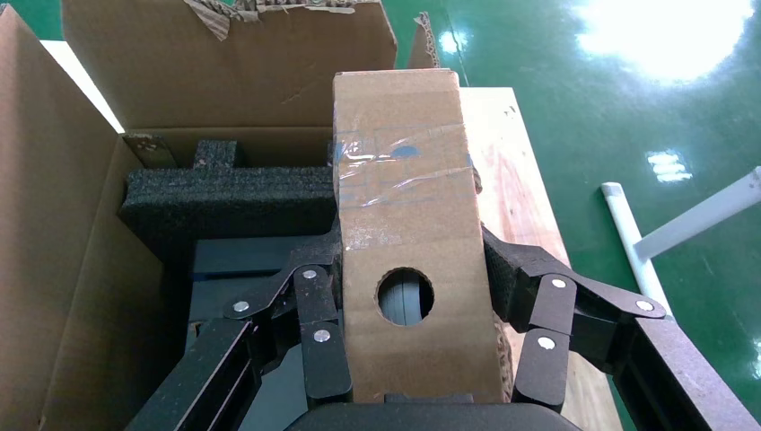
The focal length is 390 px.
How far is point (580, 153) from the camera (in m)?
1.50
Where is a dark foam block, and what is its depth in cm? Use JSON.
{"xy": [213, 201], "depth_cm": 38.1}
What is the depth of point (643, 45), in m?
1.80
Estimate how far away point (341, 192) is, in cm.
14.0
